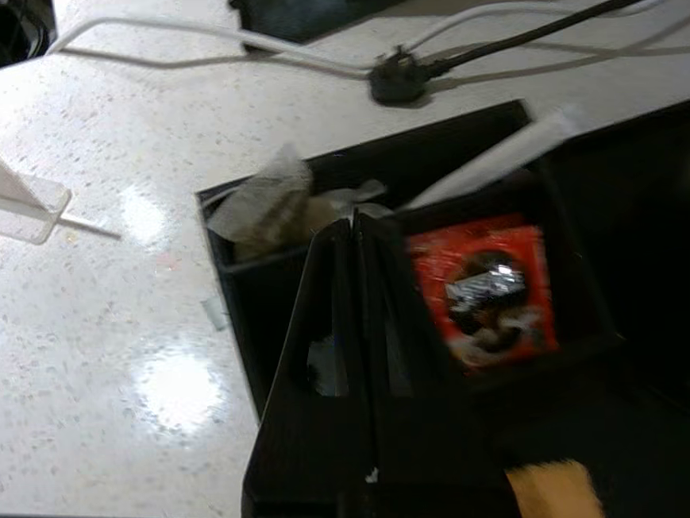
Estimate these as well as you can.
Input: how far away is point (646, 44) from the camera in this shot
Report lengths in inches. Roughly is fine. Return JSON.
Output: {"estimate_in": 15}
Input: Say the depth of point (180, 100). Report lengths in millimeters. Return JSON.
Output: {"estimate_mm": 358}
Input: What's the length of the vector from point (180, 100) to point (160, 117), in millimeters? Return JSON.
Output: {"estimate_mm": 20}
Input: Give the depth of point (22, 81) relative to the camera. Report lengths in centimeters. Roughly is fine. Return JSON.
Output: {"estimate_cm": 37}
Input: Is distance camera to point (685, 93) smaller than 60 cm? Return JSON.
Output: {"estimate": true}
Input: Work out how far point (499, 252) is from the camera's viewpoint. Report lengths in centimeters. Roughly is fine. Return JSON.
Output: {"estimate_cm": 25}
